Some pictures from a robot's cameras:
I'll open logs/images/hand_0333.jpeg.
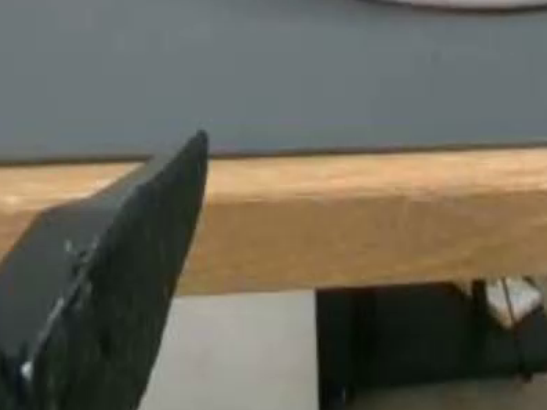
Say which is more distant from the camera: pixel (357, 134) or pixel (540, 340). pixel (540, 340)
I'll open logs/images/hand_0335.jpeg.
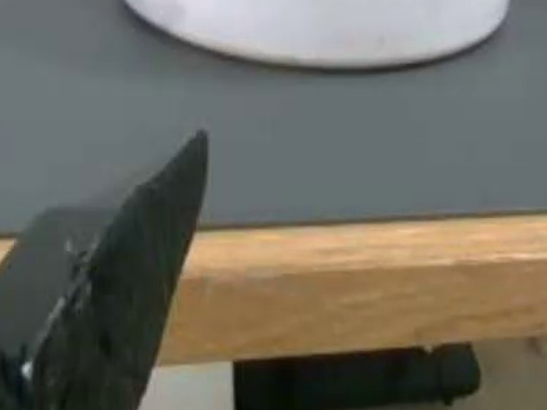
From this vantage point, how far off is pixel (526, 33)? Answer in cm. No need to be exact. 34
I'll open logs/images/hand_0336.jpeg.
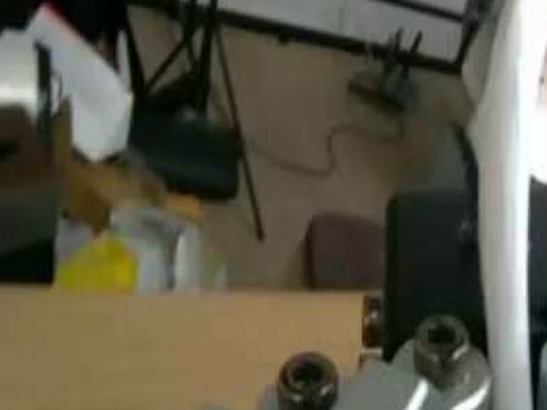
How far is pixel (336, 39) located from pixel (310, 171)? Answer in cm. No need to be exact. 88
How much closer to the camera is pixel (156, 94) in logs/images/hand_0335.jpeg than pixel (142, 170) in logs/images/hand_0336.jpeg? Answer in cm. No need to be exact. 170
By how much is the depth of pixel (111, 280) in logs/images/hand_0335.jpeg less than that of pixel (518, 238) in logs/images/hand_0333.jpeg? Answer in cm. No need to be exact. 9
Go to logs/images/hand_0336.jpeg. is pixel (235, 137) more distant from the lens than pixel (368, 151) no
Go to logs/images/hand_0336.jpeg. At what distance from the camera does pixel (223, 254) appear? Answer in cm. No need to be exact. 211
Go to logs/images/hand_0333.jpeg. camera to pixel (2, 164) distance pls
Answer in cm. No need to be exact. 20
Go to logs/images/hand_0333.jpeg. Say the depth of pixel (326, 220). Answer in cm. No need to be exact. 19
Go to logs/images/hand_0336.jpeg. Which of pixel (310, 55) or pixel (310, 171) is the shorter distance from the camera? pixel (310, 171)
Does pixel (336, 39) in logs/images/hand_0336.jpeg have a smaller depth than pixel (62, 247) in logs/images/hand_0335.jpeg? no
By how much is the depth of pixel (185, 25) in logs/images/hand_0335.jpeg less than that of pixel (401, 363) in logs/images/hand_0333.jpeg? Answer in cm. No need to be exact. 90
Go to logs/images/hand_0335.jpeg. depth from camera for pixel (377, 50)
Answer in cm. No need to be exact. 28
